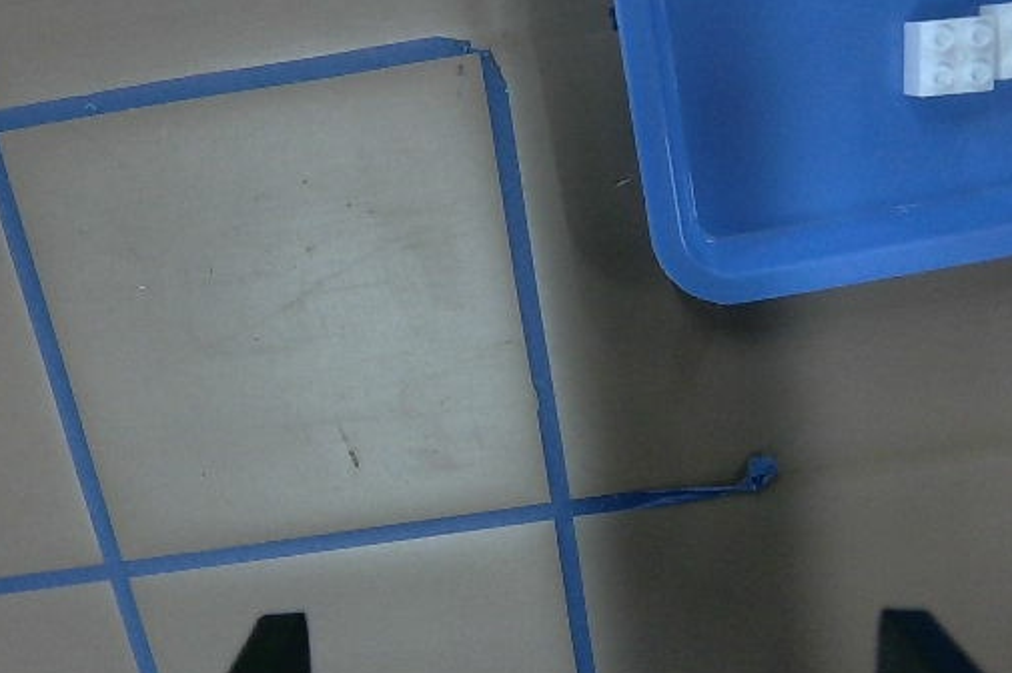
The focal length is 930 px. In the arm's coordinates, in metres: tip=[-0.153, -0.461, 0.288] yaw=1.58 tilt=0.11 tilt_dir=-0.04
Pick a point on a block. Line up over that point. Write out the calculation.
Block: pixel (950, 55)
Spot straight below the gripper: (558, 269)
Error right in the picture ≈ 0.171 m
Error up in the picture ≈ 0.097 m
Picture right, in the arm's axes = (cos(yaw), sin(yaw)) = (cos(1.58), sin(1.58)) = (-0.009, 1.000)
Picture up, in the arm's axes = (-sin(yaw), cos(yaw)) = (-1.000, -0.009)
Move = error right × picture right + error up × picture up = 0.171 × (-0.009, 1.000) + 0.097 × (-1.000, -0.009) = (-0.099, 0.170) m
Target = tip + move = (-0.153, -0.461) + (-0.099, 0.170) = (-0.252, -0.291) m
Distance to move = √((-0.099)² + 0.170²) = 0.197 m
Already lined up (within 0.02 m)? 0.197 ≥ 0.02, so no
